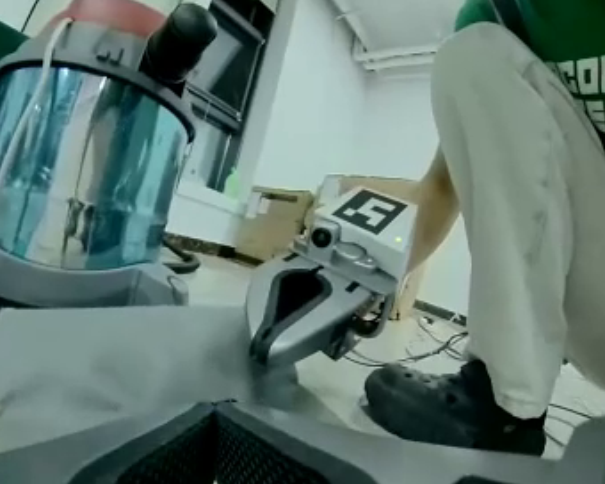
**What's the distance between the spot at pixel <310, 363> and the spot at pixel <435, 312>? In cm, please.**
258.0 cm or so.

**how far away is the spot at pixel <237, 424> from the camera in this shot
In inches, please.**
The camera is 3.2 in from the spot at pixel <237, 424>.

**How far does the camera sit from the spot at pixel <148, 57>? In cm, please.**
The spot at pixel <148, 57> sits about 24.1 cm away.

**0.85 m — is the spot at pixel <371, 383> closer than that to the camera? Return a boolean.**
true

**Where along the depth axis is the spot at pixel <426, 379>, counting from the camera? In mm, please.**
It's 346 mm away.

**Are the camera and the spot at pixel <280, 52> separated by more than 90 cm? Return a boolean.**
true

